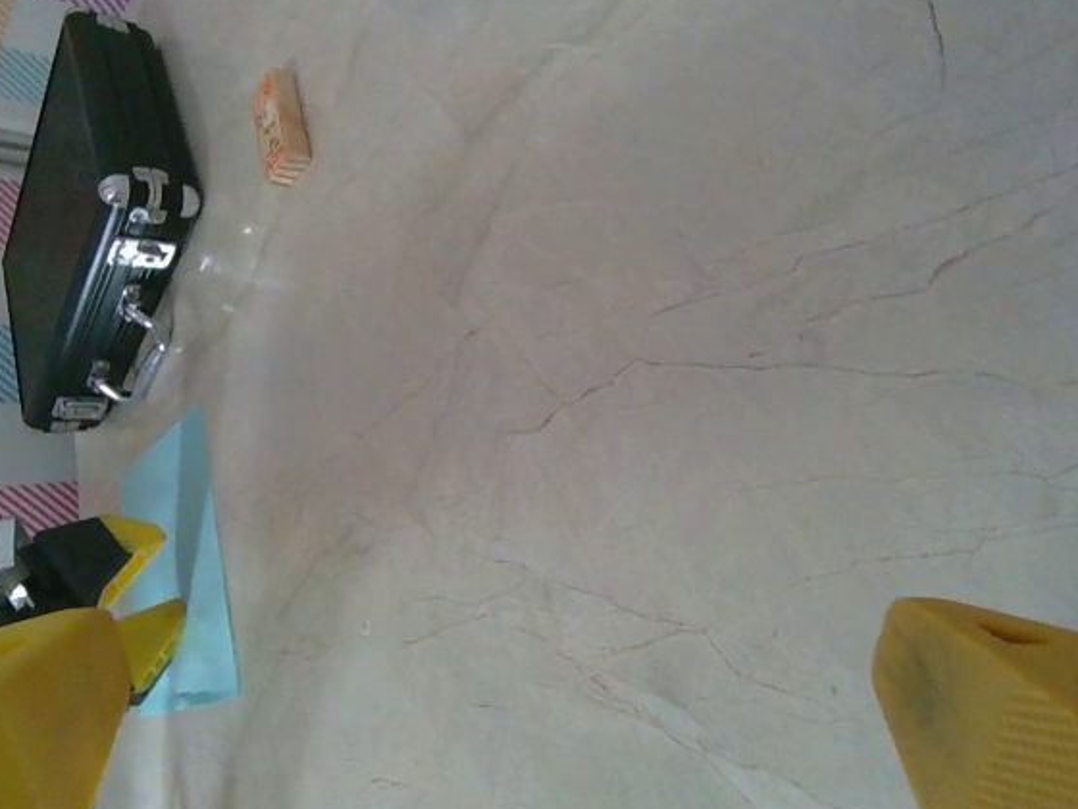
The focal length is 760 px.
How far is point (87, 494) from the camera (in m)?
0.732
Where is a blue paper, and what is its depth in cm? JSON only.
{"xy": [168, 488], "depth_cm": 56.7}
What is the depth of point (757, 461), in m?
0.218
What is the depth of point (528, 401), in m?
0.288
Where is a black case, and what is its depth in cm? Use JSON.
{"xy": [112, 199], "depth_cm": 48.7}
